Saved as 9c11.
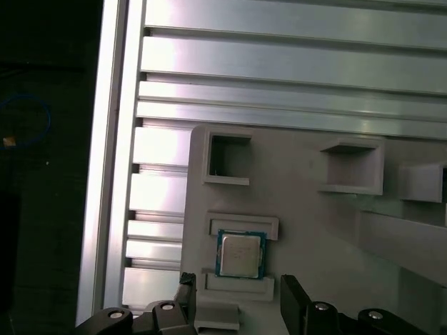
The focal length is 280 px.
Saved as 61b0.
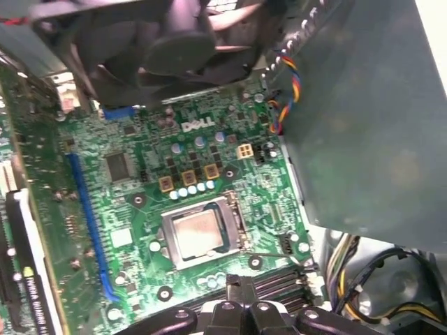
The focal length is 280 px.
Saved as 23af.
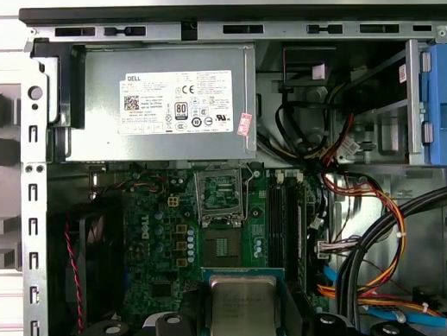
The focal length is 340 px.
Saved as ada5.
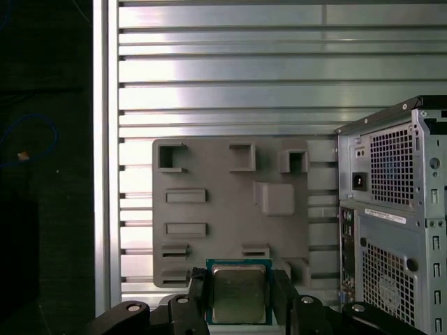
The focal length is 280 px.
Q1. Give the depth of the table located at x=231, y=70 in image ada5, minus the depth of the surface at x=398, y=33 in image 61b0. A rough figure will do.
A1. 0.29 metres

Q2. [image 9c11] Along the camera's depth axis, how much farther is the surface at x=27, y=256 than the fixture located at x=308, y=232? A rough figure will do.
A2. About 0.84 metres

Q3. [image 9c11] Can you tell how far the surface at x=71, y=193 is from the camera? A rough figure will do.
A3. About 1.08 metres

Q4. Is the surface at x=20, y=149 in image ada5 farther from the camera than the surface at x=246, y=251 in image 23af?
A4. Yep

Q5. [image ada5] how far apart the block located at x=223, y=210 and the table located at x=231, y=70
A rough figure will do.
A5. About 0.20 metres

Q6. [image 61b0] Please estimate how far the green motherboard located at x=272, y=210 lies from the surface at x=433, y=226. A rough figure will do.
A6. About 0.12 metres

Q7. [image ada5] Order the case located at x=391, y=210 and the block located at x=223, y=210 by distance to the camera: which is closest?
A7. The case

